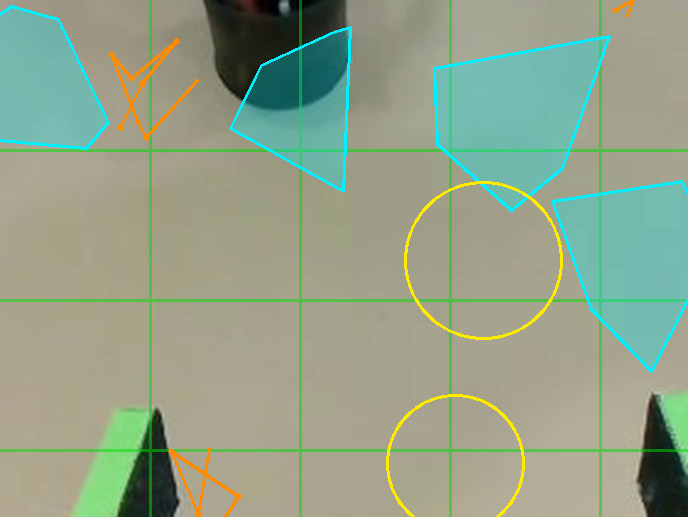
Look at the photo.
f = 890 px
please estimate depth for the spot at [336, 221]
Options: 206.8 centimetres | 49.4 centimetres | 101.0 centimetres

49.4 centimetres

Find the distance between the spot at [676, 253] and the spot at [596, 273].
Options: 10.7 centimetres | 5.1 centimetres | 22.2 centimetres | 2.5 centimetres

5.1 centimetres

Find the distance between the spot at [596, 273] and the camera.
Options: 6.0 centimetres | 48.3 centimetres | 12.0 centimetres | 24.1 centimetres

48.3 centimetres

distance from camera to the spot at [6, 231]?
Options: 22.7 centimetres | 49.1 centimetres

49.1 centimetres

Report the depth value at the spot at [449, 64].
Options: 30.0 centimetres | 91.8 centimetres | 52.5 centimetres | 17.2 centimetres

52.5 centimetres

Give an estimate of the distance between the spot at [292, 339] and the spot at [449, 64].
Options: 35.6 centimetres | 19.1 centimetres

19.1 centimetres

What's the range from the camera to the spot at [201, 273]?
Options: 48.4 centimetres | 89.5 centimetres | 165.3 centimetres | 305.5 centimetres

48.4 centimetres

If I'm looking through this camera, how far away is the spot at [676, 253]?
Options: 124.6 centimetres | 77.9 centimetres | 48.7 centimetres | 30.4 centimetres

48.7 centimetres

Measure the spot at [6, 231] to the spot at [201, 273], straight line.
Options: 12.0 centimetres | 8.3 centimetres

12.0 centimetres

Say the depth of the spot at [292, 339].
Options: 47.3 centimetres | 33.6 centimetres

47.3 centimetres

